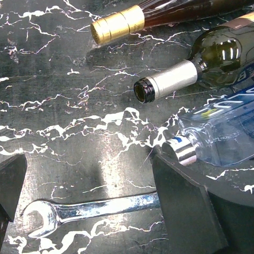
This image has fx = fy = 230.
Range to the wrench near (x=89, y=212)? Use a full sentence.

Looking through the camera, the wrench near (x=89, y=212) is about 28.0 cm away.

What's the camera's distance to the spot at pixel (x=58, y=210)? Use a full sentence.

The distance from the camera to the spot at pixel (x=58, y=210) is 27.0 cm.

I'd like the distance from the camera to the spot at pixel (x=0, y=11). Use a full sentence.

The spot at pixel (x=0, y=11) lies at roughly 30.0 cm from the camera.

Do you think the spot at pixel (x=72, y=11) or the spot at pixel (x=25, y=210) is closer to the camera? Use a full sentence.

Comparing the spot at pixel (x=72, y=11) with the spot at pixel (x=25, y=210), the nearer to the camera is the spot at pixel (x=25, y=210).

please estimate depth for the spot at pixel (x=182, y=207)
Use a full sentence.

The spot at pixel (x=182, y=207) has a depth from the camera of 10.5 cm.

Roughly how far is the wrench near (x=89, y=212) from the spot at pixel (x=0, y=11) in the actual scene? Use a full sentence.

As the crow flies, the wrench near (x=89, y=212) to the spot at pixel (x=0, y=11) is 30.1 cm.

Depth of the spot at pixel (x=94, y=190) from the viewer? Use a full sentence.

In camera coordinates, the spot at pixel (x=94, y=190) has a depth of 28.8 cm.

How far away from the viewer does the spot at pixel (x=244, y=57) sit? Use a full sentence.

The camera is separated from the spot at pixel (x=244, y=57) by 27.6 cm.

